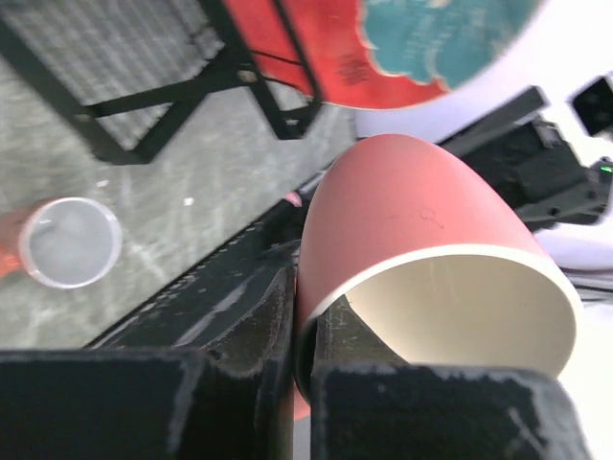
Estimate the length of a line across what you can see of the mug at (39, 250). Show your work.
Real span ≈ 5.7 cm
Edges: (39, 200), (39, 281)
Span in pixels = 281 - 200 = 81 px
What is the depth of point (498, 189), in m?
0.37
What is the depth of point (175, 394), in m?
0.03
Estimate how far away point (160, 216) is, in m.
0.47
